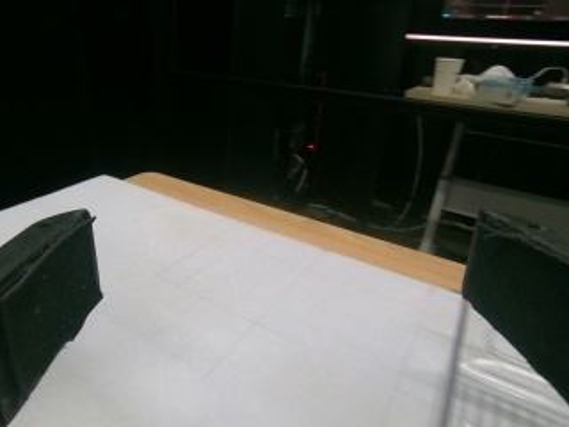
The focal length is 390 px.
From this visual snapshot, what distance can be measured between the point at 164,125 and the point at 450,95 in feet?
3.306

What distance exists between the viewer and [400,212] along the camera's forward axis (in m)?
1.858

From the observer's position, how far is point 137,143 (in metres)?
1.526

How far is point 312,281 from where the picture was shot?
15.72 inches

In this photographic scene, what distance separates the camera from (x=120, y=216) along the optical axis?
0.489 meters

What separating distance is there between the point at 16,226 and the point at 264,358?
355mm

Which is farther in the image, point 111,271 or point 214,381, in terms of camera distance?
point 111,271

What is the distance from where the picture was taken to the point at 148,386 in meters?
0.267

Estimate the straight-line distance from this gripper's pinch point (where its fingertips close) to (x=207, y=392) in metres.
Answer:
0.202

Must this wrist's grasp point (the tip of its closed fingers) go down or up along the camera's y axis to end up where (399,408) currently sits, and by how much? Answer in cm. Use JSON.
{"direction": "down", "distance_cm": 12.7}

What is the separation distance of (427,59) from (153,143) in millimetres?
1118

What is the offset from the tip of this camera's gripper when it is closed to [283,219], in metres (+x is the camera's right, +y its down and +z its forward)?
(-0.001, 0.000, 0.447)

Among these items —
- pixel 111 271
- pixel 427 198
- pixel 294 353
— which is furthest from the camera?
pixel 427 198

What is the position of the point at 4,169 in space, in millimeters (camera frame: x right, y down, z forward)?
(-845, -132, 1081)

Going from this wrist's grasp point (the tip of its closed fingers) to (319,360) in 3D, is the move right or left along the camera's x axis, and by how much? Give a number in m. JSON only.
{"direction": "right", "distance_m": 0.029}

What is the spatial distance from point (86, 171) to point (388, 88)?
3.930 feet

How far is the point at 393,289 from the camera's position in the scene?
1.311 ft

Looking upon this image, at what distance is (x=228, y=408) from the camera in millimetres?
259

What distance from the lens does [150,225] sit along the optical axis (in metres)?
0.477

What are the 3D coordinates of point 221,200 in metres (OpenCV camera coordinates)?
(-0.100, -0.021, 0.602)

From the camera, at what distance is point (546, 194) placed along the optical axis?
5.063 ft

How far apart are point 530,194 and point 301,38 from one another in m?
1.255

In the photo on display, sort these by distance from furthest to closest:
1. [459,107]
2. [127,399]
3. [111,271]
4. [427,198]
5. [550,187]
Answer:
1. [427,198]
2. [550,187]
3. [459,107]
4. [111,271]
5. [127,399]

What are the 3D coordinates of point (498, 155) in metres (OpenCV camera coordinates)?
(0.819, -0.223, 1.568)

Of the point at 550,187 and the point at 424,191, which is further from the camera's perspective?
the point at 424,191

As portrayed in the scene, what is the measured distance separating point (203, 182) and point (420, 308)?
4.502 ft
